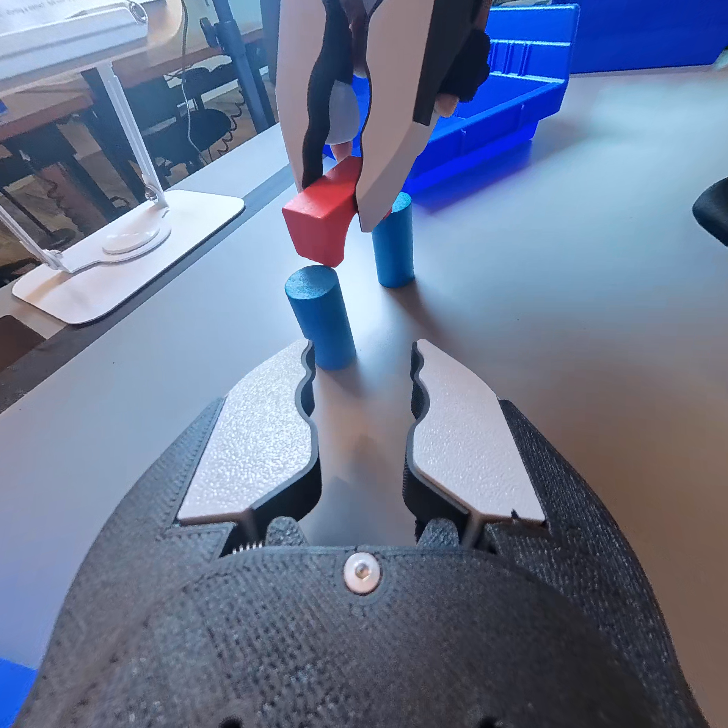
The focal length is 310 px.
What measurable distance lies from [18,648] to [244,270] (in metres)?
0.268

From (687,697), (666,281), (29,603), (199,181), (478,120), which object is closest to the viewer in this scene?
(687,697)

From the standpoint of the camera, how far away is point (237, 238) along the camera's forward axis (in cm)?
32.6

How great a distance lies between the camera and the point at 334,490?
158 mm

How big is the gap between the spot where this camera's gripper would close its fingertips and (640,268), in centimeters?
21.9

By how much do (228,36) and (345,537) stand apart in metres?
0.717

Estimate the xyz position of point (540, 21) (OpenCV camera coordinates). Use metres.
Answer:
(0.180, -0.349, 0.311)

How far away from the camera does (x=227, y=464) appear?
7.2cm

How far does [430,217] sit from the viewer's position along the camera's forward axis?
29.6 cm

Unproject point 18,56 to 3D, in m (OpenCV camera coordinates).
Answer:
(-0.232, -0.206, 0.205)

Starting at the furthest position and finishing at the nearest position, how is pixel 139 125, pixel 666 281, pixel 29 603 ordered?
1. pixel 139 125
2. pixel 666 281
3. pixel 29 603

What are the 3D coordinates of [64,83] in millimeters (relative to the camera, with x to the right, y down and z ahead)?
(-1214, -1136, 1239)

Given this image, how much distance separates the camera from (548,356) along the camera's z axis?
0.611 ft

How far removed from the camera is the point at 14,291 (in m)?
0.321

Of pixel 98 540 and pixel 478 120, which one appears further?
pixel 478 120

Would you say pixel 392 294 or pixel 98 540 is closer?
pixel 98 540

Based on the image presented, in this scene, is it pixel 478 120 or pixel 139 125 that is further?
pixel 139 125

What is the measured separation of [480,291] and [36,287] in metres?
0.436

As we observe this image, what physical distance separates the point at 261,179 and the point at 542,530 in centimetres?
48.1

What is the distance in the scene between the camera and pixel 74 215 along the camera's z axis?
121.4 centimetres

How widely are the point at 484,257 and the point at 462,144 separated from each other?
0.131 m

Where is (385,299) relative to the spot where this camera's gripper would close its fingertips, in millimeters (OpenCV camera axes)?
(17, -42, 93)

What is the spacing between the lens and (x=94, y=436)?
0.654 feet

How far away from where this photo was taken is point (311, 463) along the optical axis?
7.3cm

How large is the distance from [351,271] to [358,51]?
135 mm

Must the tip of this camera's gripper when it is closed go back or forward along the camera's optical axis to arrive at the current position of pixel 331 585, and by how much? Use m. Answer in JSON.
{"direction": "back", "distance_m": 0.096}

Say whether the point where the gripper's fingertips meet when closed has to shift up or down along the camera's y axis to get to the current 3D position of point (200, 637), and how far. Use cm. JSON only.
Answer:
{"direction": "down", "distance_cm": 4.7}
